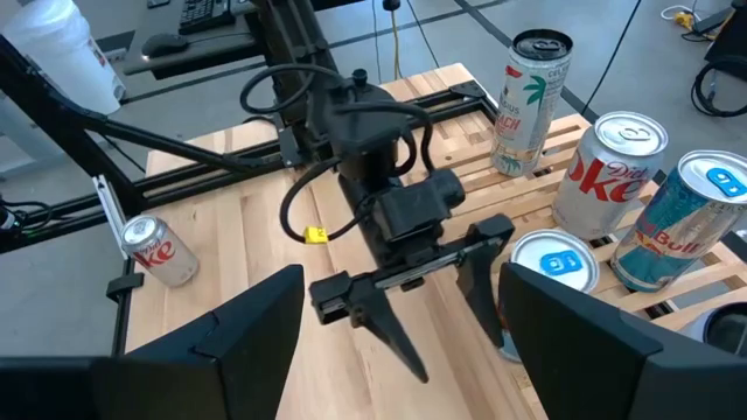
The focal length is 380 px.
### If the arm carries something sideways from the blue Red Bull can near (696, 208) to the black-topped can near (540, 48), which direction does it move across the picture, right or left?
Left

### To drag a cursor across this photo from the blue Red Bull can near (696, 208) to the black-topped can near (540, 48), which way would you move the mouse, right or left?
Left

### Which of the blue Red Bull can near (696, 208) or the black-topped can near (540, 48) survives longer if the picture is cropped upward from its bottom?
The black-topped can

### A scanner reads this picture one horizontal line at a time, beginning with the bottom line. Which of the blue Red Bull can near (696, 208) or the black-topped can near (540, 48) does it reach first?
The blue Red Bull can

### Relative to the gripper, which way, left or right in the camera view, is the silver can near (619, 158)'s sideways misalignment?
Right

